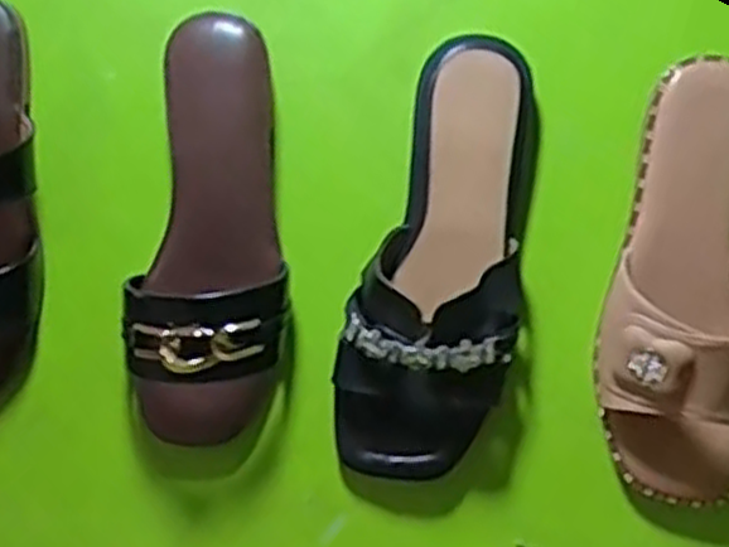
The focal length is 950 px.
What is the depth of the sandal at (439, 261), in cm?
52.7
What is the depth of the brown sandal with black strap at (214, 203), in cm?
53.6
